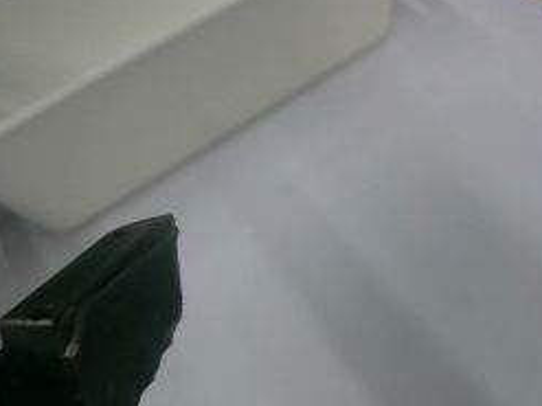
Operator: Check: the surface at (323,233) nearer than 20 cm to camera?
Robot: No
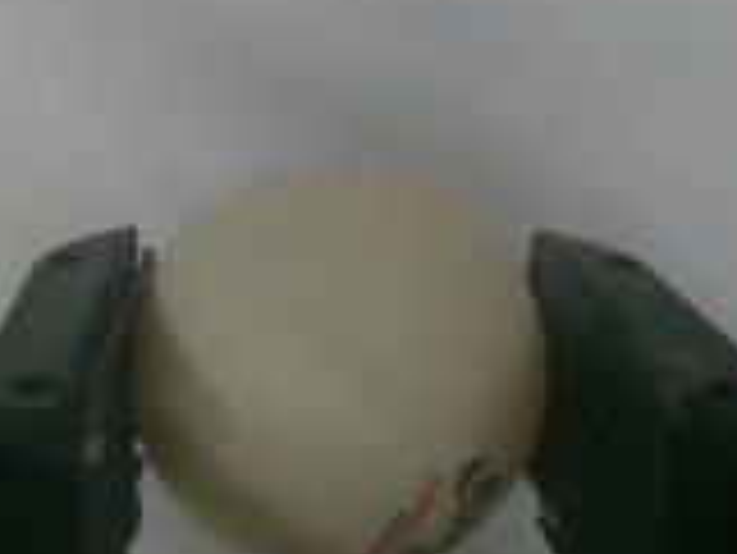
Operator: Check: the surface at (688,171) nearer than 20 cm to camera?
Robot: Yes
